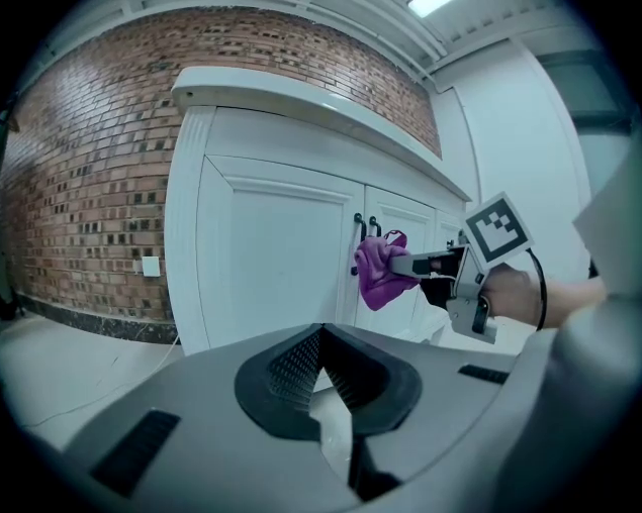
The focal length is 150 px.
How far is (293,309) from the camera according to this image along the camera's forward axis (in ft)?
0.856

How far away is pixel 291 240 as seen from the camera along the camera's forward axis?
242mm

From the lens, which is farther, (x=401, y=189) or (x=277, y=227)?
(x=401, y=189)

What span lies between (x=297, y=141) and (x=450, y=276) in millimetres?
297

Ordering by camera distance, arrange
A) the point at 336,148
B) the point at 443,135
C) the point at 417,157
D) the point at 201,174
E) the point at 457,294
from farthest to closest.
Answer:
the point at 443,135 → the point at 417,157 → the point at 336,148 → the point at 201,174 → the point at 457,294

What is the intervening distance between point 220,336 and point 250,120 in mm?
352

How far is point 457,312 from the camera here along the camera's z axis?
0.142m

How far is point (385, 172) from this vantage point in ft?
0.983

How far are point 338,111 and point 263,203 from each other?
0.194 meters

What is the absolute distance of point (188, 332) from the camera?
0.607ft

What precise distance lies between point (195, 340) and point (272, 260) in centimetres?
19.0

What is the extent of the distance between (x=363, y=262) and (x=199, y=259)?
0.246 meters

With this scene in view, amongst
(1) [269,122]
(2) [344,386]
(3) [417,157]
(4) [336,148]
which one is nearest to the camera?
(2) [344,386]

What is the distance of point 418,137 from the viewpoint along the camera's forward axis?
3.278 ft

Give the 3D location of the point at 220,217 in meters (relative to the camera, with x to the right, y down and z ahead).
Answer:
(-0.142, -0.055, 0.190)

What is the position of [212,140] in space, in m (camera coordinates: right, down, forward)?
(-0.159, -0.169, 0.162)

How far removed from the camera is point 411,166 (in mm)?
335

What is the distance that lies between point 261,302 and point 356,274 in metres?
0.184

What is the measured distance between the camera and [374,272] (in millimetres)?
232

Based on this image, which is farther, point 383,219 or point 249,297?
point 383,219

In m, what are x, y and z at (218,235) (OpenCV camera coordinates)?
(-0.145, -0.029, 0.193)

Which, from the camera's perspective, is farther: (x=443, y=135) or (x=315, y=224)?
(x=443, y=135)

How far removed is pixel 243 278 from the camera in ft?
0.714
